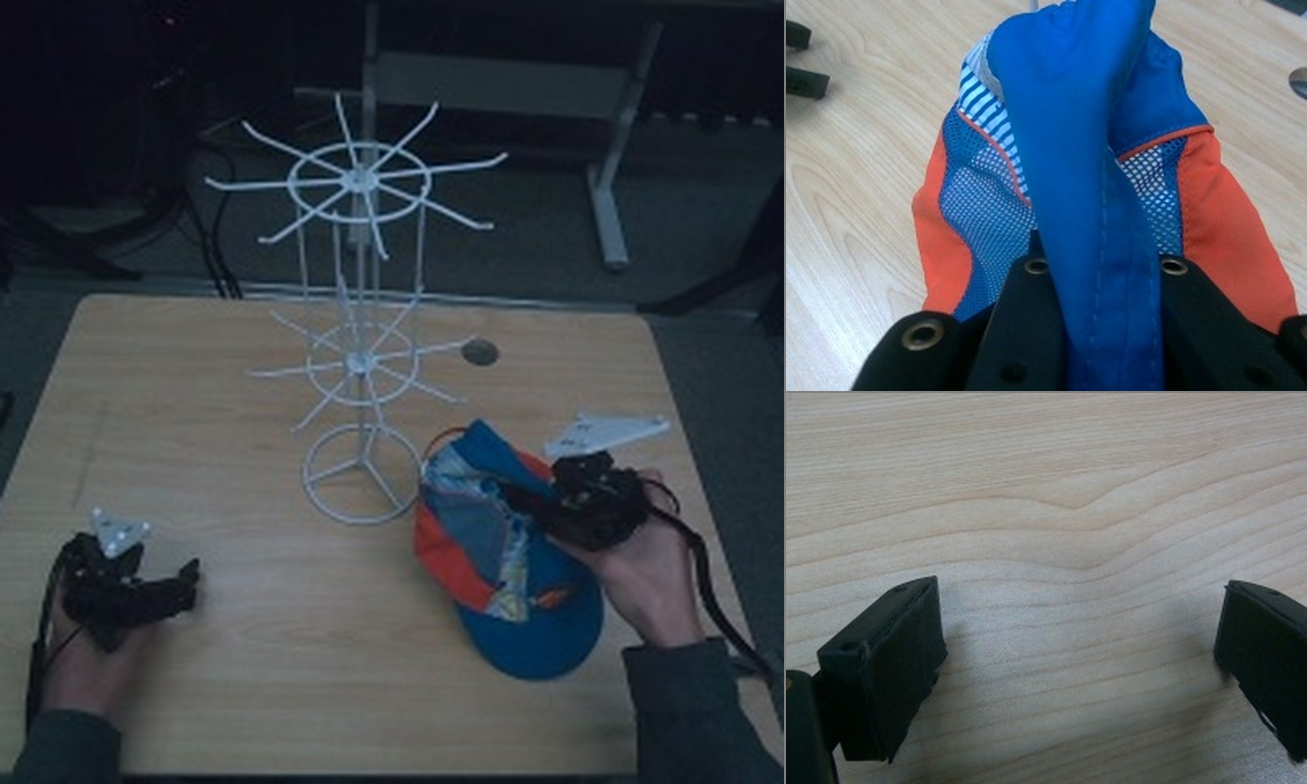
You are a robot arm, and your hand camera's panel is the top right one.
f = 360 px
- the camera and the cap at (1087,202) more than 200mm apart? (yes/no)
- no
- Depth reading at point (1030,258)? Tell me briefly.
- Estimated at 84mm.
- At what distance from the camera does point (902,163) appear? Tell me briefly.
- Somewhere near 298mm.
- From where the camera sits, does point (871,124) lie nearer than point (811,220)? (yes/no)
- no
- Point (1057,308) or point (1286,146), farther from camera? Tell me briefly.
- That would be point (1286,146).
- Camera distance of point (1283,230)? Tell me briefly.
- Depth: 260mm.
- dist the cap at (1087,202) to point (1057,308)? Tell me briefly.
- Looks like 22mm.
